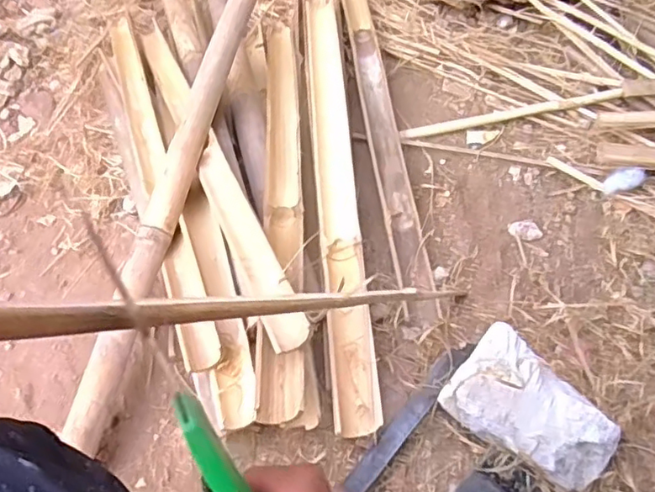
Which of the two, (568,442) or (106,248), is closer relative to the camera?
(568,442)

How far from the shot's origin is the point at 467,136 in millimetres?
1125

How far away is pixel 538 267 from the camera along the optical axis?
3.036 feet

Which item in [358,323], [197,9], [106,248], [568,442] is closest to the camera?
[568,442]

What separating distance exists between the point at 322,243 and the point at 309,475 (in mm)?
704

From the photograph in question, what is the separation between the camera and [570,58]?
48.16 inches

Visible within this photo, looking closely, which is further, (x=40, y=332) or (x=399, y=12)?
(x=399, y=12)

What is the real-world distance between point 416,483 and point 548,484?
161 millimetres

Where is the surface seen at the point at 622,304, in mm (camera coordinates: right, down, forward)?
(439, 86, 854)

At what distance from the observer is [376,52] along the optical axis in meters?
1.241

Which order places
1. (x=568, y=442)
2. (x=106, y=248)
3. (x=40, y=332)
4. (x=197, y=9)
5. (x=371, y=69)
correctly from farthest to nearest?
(x=197, y=9), (x=371, y=69), (x=106, y=248), (x=568, y=442), (x=40, y=332)

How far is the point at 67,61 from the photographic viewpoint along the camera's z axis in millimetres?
1400

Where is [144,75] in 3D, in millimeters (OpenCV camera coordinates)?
(-383, -356, 1189)

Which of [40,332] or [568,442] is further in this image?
[568,442]

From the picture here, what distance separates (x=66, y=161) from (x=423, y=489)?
0.922 metres

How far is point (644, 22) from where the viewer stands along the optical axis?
1222 mm

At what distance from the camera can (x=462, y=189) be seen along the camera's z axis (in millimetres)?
1061

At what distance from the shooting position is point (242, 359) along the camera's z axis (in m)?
0.773

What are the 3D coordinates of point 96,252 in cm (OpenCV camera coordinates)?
(-42.5, 1.2, 104.5)

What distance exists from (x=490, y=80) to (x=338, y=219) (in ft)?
1.745

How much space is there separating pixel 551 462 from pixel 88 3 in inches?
59.87

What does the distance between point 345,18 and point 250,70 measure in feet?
0.837

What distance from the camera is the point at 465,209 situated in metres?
1.028
